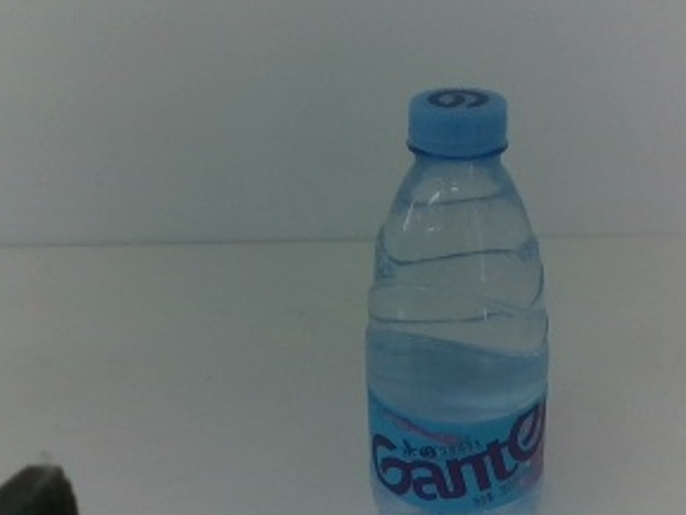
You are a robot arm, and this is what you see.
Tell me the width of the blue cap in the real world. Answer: 3.1 cm
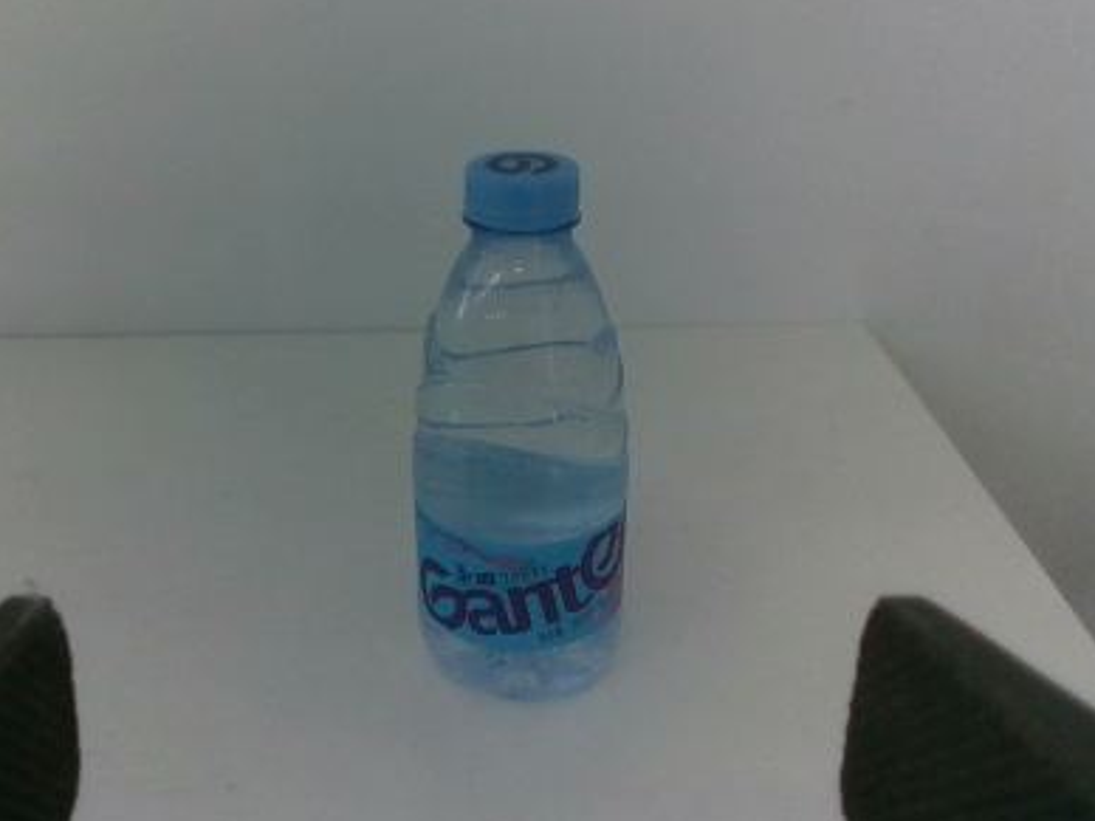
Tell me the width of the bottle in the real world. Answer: 6.1 cm
